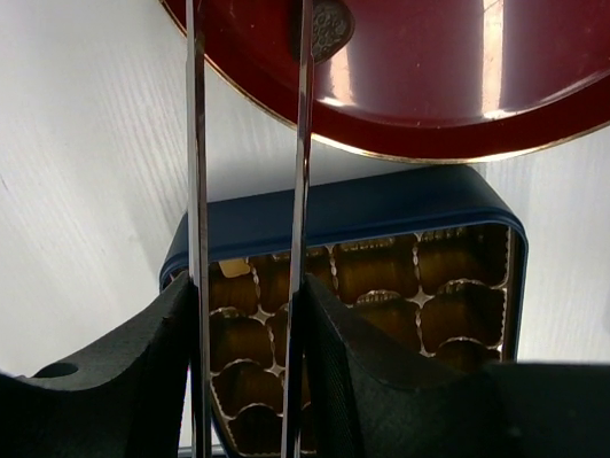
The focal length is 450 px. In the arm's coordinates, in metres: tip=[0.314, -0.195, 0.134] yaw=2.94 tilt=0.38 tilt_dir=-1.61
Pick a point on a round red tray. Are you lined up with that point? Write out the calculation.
Round red tray: pixel (474, 53)
Where the gripper would land: (262, 157)
Error right in the picture ≈ 0.103 m
Error up in the picture ≈ 0.058 m
Picture right, in the arm's axes = (cos(yaw), sin(yaw)) = (cos(2.94), sin(2.94)) = (-0.980, 0.200)
Picture up, in the arm's axes = (-sin(yaw), cos(yaw)) = (-0.200, -0.980)
Move = error right · picture right + error up · picture up = 0.103 · (-0.980, 0.200) + 0.058 · (-0.200, -0.980) = (-0.113, -0.036) m
New position = tip + move = (0.314, -0.195) + (-0.113, -0.036) = (0.201, -0.231) m
Distance to move = √((-0.113)² + (-0.036)²) = 0.119 m
Lined up (within 0.02 m)? 0.119 ≥ 0.02, so no
